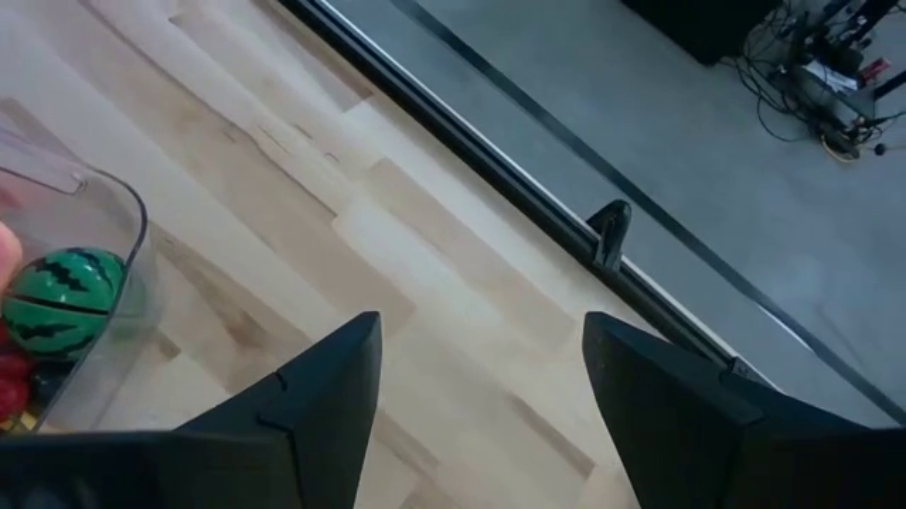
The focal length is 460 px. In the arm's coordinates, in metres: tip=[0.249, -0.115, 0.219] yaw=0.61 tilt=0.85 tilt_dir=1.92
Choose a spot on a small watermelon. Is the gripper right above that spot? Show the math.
Small watermelon: at (61, 291)
Where the gripper would land: (369, 424)
Gap right in the picture ≈ -0.170 m
Gap up in the picture ≈ 0.052 m
Picture right, in the arm's axes = (cos(yaw), sin(yaw)) = (cos(0.61), sin(0.61)) = (0.820, 0.573)
Picture up, in the arm's axes = (-sin(yaw), cos(yaw)) = (-0.573, 0.820)
Move = gap right * picture right + gap up * picture up = -0.170 * (0.820, 0.573) + 0.052 * (-0.573, 0.820) = (-0.169, -0.055) m
New position = tip + move = (0.249, -0.115) + (-0.169, -0.055) = (0.080, -0.170) m
Length of the move = sqrt((-0.169)^2 + (-0.055)^2) = 0.178 m
Lined up (within 0.02 m)? 0.178 >= 0.02, so no
